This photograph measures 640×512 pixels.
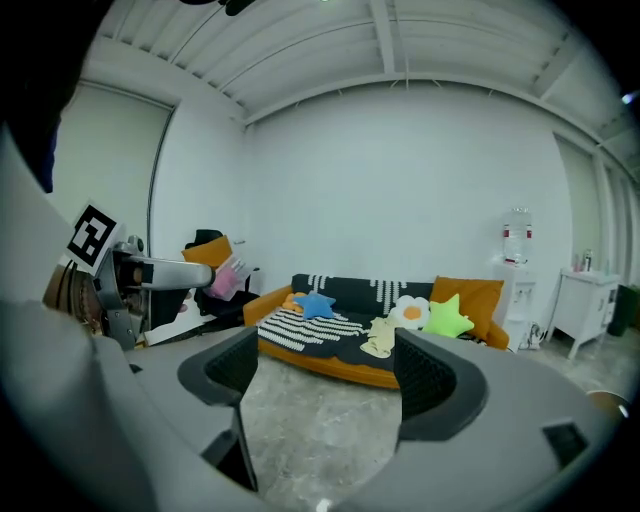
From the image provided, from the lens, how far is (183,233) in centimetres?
114.4

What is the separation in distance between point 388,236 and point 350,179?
0.628 metres

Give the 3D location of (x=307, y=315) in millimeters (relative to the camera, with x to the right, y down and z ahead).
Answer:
(-101, 447, 1082)

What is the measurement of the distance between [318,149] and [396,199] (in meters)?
0.958

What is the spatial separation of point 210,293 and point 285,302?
2.265 ft

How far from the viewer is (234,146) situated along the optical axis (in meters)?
1.575

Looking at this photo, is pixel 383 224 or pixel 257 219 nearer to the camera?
pixel 383 224

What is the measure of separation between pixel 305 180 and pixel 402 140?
3.359 feet

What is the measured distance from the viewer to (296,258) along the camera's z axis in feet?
5.193

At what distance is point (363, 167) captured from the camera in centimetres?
125.0

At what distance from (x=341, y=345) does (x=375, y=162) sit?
1.477 metres

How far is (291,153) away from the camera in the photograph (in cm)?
153.6

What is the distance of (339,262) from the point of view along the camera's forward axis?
140.2cm

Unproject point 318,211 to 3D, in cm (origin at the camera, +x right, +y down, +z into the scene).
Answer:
(-2.5, -43.4, 145.3)

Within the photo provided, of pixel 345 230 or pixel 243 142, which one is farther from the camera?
pixel 243 142

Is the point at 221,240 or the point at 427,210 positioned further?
the point at 221,240

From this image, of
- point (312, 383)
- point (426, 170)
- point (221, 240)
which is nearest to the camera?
point (312, 383)

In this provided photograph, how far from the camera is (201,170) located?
4.071 ft

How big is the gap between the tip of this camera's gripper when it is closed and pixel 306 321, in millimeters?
1061

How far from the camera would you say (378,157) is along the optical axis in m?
1.188

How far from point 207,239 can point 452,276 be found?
2.287 metres

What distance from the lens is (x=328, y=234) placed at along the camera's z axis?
4.681ft

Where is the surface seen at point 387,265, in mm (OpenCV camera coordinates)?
(569, 85, 1233)

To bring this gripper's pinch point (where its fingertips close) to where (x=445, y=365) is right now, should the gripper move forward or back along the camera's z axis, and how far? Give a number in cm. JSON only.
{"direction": "back", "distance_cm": 7.0}

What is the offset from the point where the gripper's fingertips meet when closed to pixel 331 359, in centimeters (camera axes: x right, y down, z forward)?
(6.6, 53.4, 65.0)

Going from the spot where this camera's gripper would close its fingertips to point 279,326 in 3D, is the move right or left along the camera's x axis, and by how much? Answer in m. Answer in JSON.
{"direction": "left", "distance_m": 0.290}

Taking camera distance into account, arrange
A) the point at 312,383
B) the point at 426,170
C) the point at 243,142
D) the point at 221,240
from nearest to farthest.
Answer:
the point at 312,383, the point at 426,170, the point at 221,240, the point at 243,142
